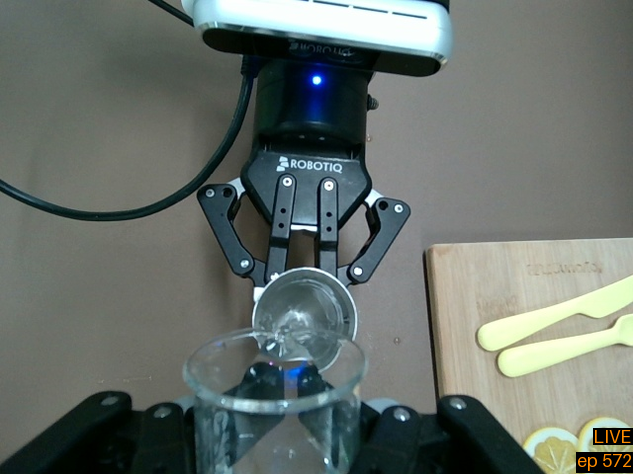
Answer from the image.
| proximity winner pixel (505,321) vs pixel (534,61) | pixel (505,321) |
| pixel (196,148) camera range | 36.9 cm |
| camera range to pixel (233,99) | 38.2 cm |
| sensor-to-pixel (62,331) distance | 32.6 cm |
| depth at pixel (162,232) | 34.9 cm |
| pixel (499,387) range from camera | 30.9 cm |
